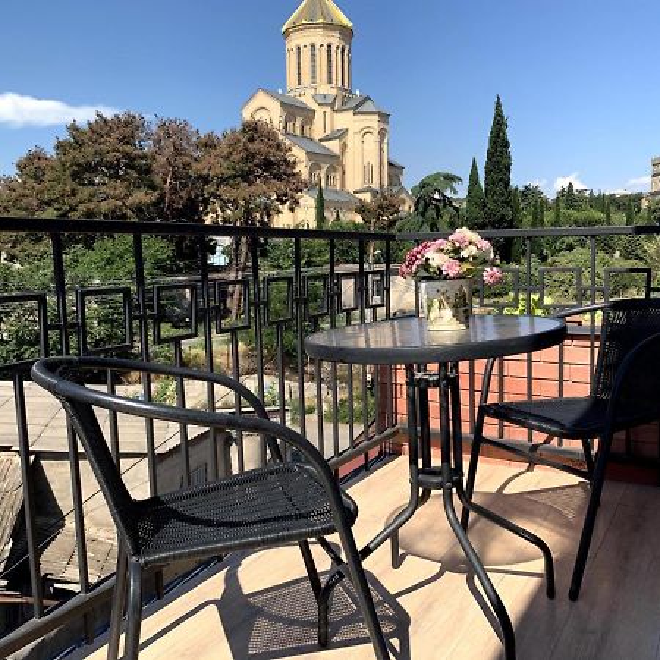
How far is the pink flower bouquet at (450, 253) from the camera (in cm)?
171.7
